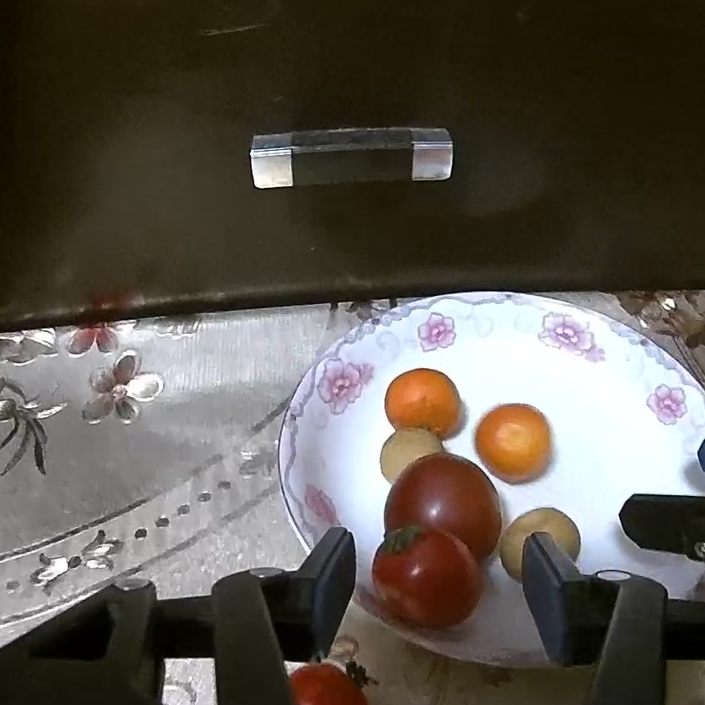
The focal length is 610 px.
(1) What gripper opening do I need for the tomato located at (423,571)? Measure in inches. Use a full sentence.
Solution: The real-world width of the tomato located at (423,571) is close to 1.3 in.
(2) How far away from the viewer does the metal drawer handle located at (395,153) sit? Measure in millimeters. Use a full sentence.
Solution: The distance between the lens and the metal drawer handle located at (395,153) is 248 mm.
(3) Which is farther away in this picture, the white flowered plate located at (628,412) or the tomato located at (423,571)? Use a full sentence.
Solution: Of the white flowered plate located at (628,412) and the tomato located at (423,571), the one with the larger depth is the white flowered plate.
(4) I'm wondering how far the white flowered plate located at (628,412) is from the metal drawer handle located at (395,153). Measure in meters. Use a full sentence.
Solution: A straight line from the metal drawer handle located at (395,153) to the white flowered plate located at (628,412) would be 0.154 m long.
